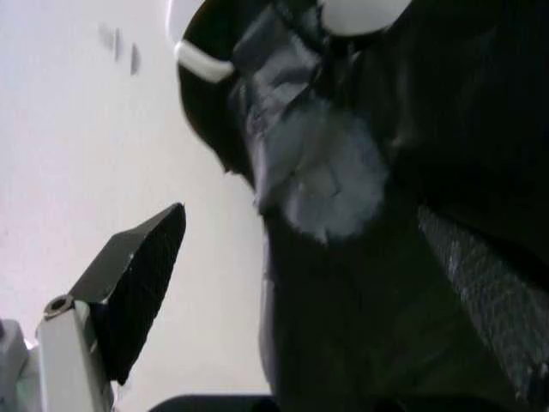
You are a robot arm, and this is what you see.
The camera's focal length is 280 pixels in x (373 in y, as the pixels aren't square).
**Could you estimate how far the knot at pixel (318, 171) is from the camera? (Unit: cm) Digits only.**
12.3

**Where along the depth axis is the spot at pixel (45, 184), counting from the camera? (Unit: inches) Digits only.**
11.5

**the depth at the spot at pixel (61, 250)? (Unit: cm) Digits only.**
35.4

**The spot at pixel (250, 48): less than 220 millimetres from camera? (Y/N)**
Y.

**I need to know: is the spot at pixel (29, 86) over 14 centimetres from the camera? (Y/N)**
Y.

